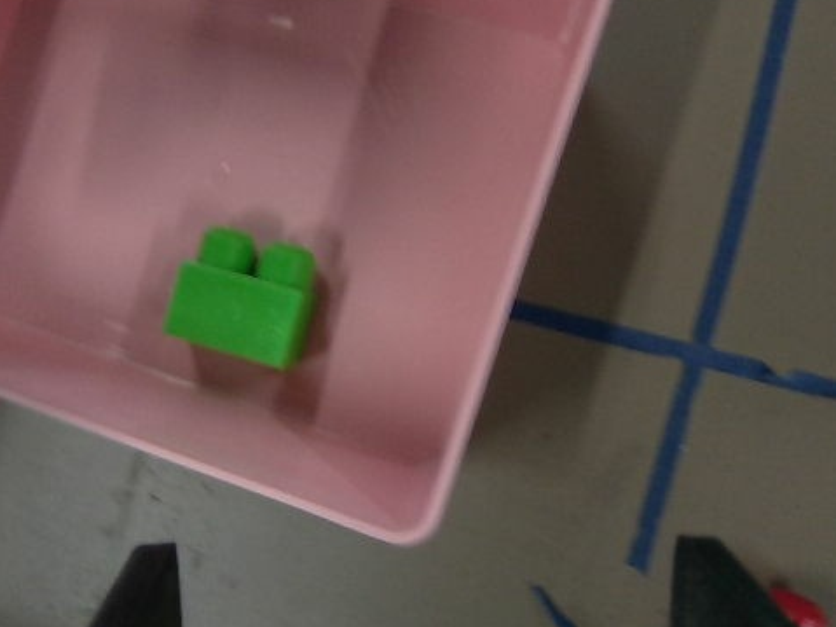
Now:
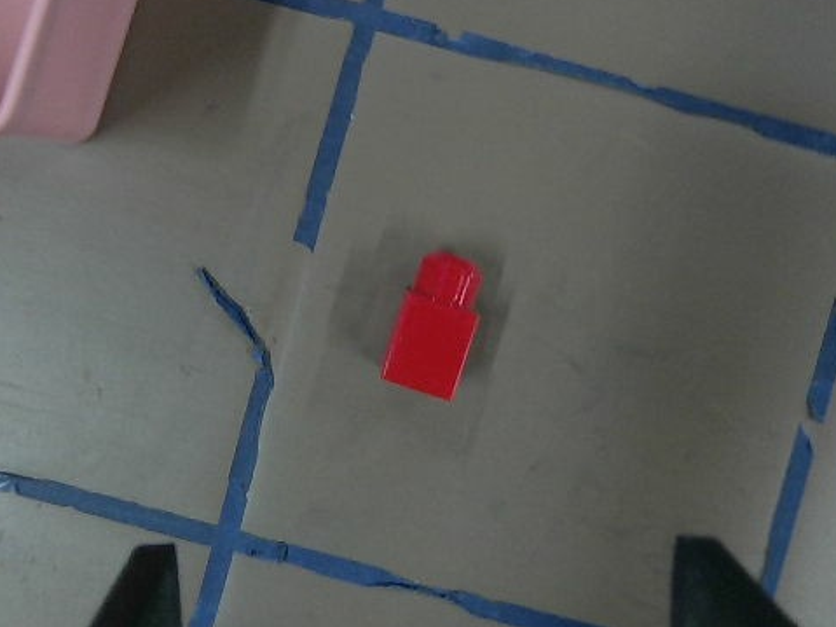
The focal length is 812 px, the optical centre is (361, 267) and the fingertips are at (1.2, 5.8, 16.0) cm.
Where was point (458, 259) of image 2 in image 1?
[793, 591]
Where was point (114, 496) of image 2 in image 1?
out of view
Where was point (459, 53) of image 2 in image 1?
[791, 390]
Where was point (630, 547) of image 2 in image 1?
out of view
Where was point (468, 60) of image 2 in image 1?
[800, 396]
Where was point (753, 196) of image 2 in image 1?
out of view
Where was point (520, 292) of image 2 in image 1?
out of view
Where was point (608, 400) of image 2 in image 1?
out of view
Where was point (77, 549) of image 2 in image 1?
out of view
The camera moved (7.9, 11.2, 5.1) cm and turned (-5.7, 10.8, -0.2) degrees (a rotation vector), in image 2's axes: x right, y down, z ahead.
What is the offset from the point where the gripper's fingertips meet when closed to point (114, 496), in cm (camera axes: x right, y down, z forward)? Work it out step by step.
In image 1: out of view, so can't triangulate
Depth ≈ 36.2 cm
Right of the camera = (x - centre x) * depth / focal length = (114 - 361) * 36.2 / 812 = -11.0 cm
Down from the camera = (y - centre y) * depth / focal length = (496 - 267) * 36.2 / 812 = 10.2 cm
From the fingertips = (right, down, depth) - fingertips = (-11.0, 10.2, 36.2) - (1.2, 5.8, 16.0) = (-12.2, 4.4, 20.2) cm
Between the fingers? no
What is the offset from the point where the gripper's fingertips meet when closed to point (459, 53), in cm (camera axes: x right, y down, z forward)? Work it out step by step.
In image 1: (791, 390)
Lens distortion: small
Without the rotation = (791, 390) rotated by (5.7, -10.8, 0.2) degrees = (608, 303)
Parallax in y = 303 - 53 = 250 px
Pixels from centre = 303 - 267 = 36 px
Depth = (focal length * move down - pixels from centre * move ahead) / parallax = (812 * 11.2 - 36 * 5.1) / 250 = (9094.4 - 183.6) / 250 = 8910.8 / 250 = 35.6 cm
Right of the camera = (x - centre x) * depth / focal length = (459 - 361) * 35.6 / 812 = 4.3 cm
Down from the camera = (y - centre y) * depth / focal length = (53 - 267) * 35.6 / 812 = -9.4 cm
From the fingertips = (right, down, depth) - fingertips = (4.3, -9.4, 35.6) - (1.2, 5.8, 16.0) = (3.1, -15.2, 19.6) cm
Between the fingers? no
